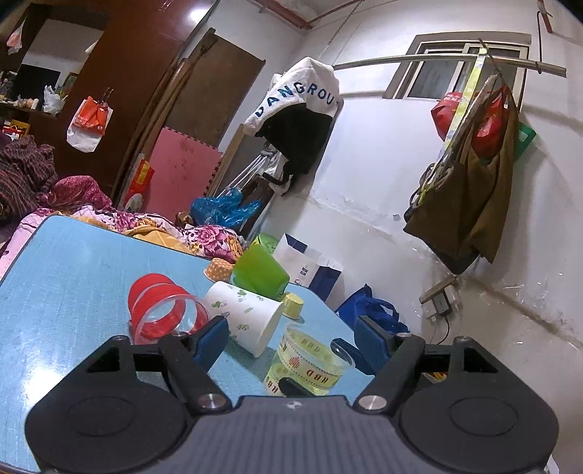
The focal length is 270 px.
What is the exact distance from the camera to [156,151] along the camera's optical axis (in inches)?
87.08

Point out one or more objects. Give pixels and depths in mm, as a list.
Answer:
- orange dotted cup (218, 271): 419 mm
- white paper cup (244, 315): 286 mm
- small yellow cup (293, 304): 444 mm
- green plastic cup (261, 272): 450 mm

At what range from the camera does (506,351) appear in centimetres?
54.9

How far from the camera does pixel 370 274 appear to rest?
3.283ft

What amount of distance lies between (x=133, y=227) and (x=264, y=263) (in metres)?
0.881

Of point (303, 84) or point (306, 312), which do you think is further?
point (303, 84)

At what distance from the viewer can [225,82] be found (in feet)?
7.590

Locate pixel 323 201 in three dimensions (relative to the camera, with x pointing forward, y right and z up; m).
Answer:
(1.338, 0.163, 0.293)

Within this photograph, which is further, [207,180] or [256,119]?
[207,180]

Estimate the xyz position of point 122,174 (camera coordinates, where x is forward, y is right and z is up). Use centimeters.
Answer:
(193.4, -145.4, 73.7)

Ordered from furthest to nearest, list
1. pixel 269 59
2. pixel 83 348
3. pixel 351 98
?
pixel 269 59 > pixel 351 98 > pixel 83 348

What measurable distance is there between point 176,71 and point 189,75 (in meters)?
0.175

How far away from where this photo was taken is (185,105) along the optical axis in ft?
7.271

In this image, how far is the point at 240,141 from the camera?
102.99 inches

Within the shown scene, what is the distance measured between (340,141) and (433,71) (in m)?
0.702

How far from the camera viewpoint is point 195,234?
4.097 feet

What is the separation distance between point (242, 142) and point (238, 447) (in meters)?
2.914

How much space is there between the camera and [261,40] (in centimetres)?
223.3
